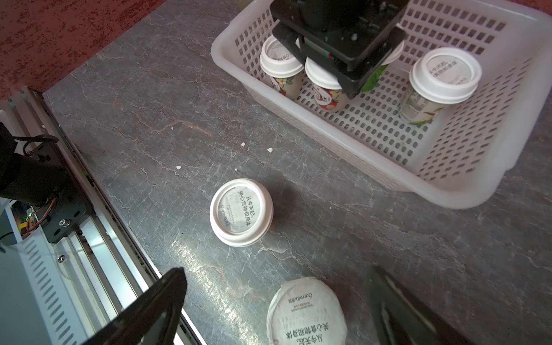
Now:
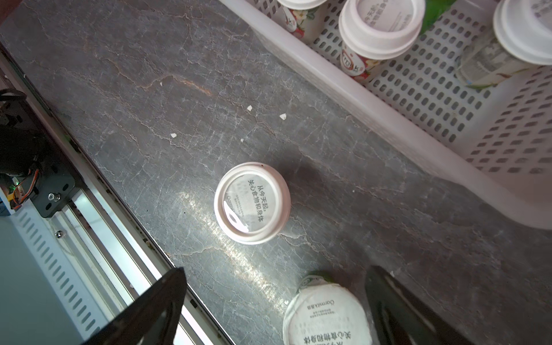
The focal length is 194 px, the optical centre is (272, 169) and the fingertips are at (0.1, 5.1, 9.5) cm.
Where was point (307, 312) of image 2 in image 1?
[288, 306]
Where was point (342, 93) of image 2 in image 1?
[315, 128]
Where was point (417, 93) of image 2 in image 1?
[373, 129]
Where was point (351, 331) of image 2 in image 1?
[328, 322]
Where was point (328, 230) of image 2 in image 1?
[310, 243]
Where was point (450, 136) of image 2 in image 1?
[402, 159]
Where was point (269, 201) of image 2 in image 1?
[256, 208]
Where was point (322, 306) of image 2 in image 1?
[301, 300]
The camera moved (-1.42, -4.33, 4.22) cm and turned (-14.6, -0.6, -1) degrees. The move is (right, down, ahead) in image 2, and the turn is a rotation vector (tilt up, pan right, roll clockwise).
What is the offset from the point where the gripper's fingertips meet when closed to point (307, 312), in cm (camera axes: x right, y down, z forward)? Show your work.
Same point in image 1: (288, 306)
Lens distortion: small
Without the rotation = (288, 306) rotated by (14.6, 0.6, 1) degrees = (286, 242)
Parallax in y = 242 - 312 = -70 px
Pixels from centre = 242 - 169 = 73 px
Depth = (focal length · move down - pixels from centre · move ahead) / parallax = (194 · (-4.33) - 73 · 4.22) / (-70) = (-840.02 - 308.06) / (-70) = -1148.08 / (-70) = 16.4 cm
Right of the camera ≈ 3.0 cm
Down from the camera ≈ 11.4 cm
From the fingertips = (right, down, depth) - fingertips = (3.0, 11.4, 16.4) - (0.1, 5.1, 9.5) = (2.9, 6.3, 6.9) cm
Would closing now pinch that exact spot? no
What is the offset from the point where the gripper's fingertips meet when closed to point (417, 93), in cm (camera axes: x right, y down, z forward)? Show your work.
Same point in image 1: (373, 129)
Lens distortion: small
Without the rotation = (373, 129) rotated by (14.6, 0.6, 1) degrees = (386, 75)
Parallax in x = 386 - 417 = -31 px
Pixels from centre = 386 - 272 = 114 px
Depth = (focal length · move right - pixels from centre · move ahead) / parallax = (194 · (-1.42) - 114 · 4.22) / (-31) = (-275.48 - 481.08) / (-31) = -756.56 / (-31) = 24.4 cm
Right of the camera ≈ 18.3 cm
Down from the camera ≈ -8.9 cm
From the fingertips = (right, down, depth) - fingertips = (18.3, -8.9, 24.4) - (0.1, 5.1, 9.5) = (18.2, -14.0, 14.9) cm
Would closing now pinch that exact spot? no
